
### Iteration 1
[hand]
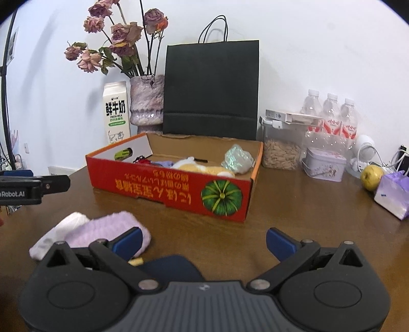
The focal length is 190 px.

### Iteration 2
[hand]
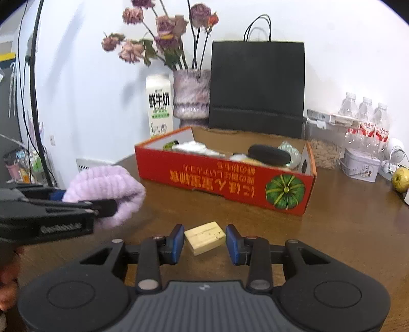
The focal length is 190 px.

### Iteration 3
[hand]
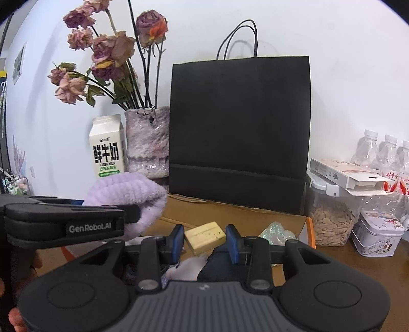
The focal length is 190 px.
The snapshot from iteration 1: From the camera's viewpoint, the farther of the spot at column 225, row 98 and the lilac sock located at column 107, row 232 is the spot at column 225, row 98.
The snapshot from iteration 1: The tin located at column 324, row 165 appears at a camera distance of 40.3 cm.
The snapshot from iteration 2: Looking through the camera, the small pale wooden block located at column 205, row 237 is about 14.0 cm away.
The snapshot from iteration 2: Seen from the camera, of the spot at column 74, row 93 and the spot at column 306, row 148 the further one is the spot at column 74, row 93.
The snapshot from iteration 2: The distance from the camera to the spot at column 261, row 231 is 24.2 cm.
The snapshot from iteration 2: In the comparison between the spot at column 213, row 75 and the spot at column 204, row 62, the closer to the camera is the spot at column 213, row 75.
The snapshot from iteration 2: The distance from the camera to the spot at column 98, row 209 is 16.2 cm.
